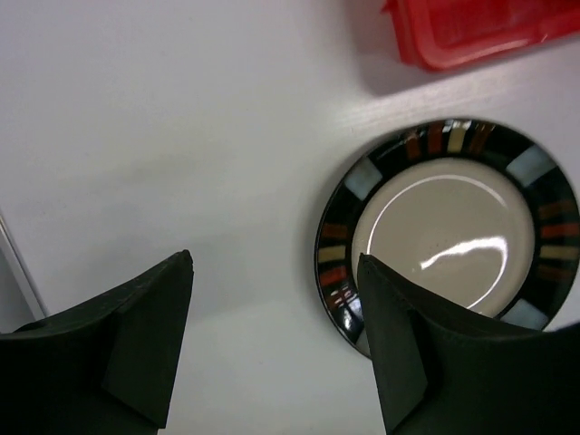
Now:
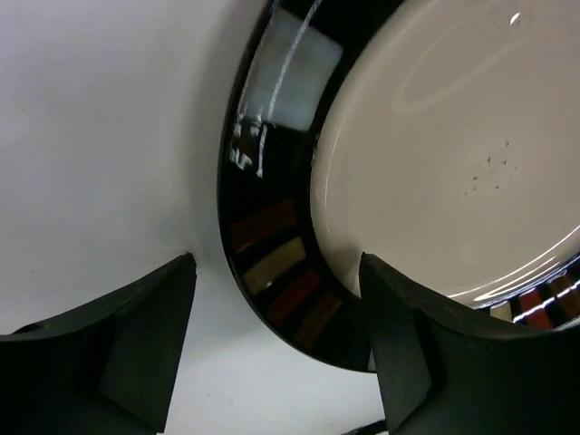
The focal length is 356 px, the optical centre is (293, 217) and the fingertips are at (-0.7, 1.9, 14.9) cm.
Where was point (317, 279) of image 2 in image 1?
[344, 273]
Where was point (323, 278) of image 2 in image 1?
[348, 274]
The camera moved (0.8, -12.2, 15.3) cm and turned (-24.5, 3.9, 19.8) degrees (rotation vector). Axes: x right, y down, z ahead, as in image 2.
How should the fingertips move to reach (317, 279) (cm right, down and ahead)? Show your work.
Match in image 1: (344, 273)
Lens distortion: small
With the camera's turn undone = (344, 273) rotated by (24.5, -3.9, -19.8) degrees = (310, 104)
Disparity in y = 104 - 279 = -175 px
Pixels from centre = 104 - 217 = -113 px
Depth = (focal length * move down - pixels from centre * move ahead) / disparity = (356 * (-12.2) - (-113) * 15.3) / (-175) = (-4343.2 - (-1728.9)) / (-175) = -2614.3 / (-175) = 14.9 cm
Right of the camera = (x - centre x) * depth / focal length = (317 - 293) * 14.9 / 356 = 1.0 cm
Down from the camera = (y - centre y) * depth / focal length = (279 - 217) * 14.9 / 356 = 2.6 cm
From the fingertips = (right, down, depth) - fingertips = (1.0, 2.6, 14.9) - (-0.7, 1.9, 14.9) = (1.7, 0.7, 0.0) cm
Would closing now pinch that exact spot? yes
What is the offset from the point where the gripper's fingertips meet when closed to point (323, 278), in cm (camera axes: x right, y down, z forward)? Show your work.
Match in image 1: (348, 274)
Lens distortion: small
With the camera's turn undone = (348, 274) rotated by (24.5, -3.9, -19.8) degrees = (314, 103)
Disparity in y = 103 - 278 = -175 px
Pixels from centre = 103 - 217 = -114 px
Depth = (focal length * move down - pixels from centre * move ahead) / disparity = (356 * (-12.2) - (-114) * 15.3) / (-175) = (-4343.2 - (-1744.2)) / (-175) = -2599 / (-175) = 14.9 cm
Right of the camera = (x - centre x) * depth / focal length = (323 - 293) * 14.9 / 356 = 1.3 cm
Down from the camera = (y - centre y) * depth / focal length = (278 - 217) * 14.9 / 356 = 2.6 cm
From the fingertips = (right, down, depth) - fingertips = (1.3, 2.6, 14.9) - (-0.7, 1.9, 14.9) = (2.0, 0.7, 0.0) cm
Would closing now pinch that exact spot? yes
